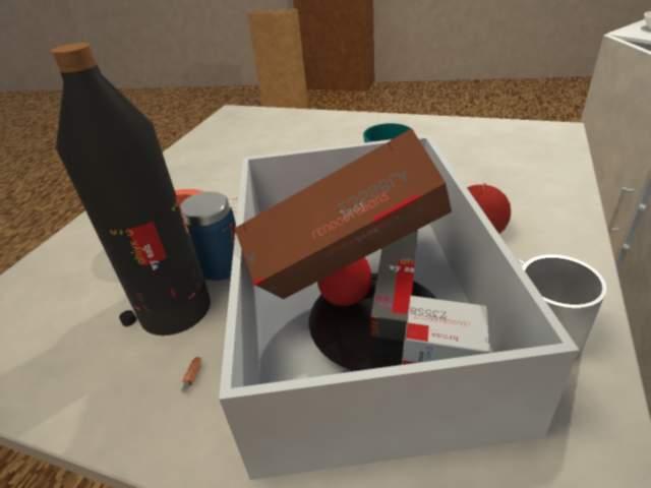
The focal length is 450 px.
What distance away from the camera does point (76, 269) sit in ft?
2.129

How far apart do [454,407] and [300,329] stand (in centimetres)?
21.1

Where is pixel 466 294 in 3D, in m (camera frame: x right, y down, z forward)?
(0.167, 0.060, 0.536)

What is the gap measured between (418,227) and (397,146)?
0.288 feet

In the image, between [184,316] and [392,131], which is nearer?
[184,316]

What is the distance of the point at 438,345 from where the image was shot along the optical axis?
379 mm

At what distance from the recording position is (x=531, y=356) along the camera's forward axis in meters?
0.326

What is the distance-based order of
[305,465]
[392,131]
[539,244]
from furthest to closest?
[392,131] → [539,244] → [305,465]

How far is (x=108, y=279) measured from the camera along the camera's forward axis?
626 millimetres

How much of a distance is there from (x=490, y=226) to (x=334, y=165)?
254 mm

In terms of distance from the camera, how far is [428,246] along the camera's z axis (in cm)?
62.0

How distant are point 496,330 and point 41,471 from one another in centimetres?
146.6

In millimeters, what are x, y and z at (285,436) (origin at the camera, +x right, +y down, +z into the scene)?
(-32, 151, 356)

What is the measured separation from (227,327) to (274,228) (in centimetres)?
11.9

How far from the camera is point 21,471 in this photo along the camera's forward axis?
1346mm

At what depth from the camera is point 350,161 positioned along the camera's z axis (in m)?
0.632

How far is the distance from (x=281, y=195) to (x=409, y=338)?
337 mm

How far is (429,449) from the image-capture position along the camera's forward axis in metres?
0.391

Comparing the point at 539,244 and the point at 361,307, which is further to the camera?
the point at 539,244

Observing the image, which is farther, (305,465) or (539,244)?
(539,244)

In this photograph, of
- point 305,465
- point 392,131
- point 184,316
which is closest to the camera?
point 305,465

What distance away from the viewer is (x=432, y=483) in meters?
0.377

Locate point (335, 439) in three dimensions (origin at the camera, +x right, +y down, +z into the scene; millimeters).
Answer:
(8, 158, 366)
